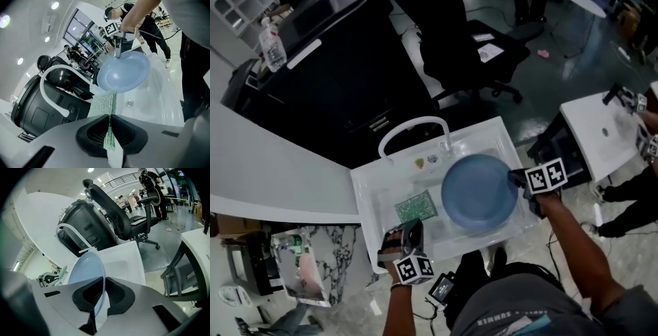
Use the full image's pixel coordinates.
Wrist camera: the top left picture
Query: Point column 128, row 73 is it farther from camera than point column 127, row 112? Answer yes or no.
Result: No
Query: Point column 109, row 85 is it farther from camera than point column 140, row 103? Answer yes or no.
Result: No
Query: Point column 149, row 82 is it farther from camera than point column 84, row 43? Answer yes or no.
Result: No
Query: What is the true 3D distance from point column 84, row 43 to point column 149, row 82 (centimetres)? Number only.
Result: 620.8
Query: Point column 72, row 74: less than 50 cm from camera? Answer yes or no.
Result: No
